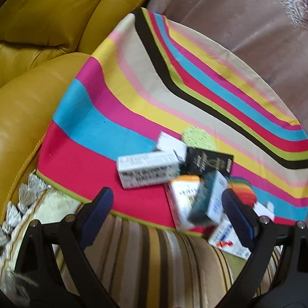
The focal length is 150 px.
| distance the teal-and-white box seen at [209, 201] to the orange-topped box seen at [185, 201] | 1.4 in |
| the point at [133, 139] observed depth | 9.0 in |
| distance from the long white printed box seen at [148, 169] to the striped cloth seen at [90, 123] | 4.7 in |
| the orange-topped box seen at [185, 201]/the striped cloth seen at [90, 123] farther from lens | the striped cloth |
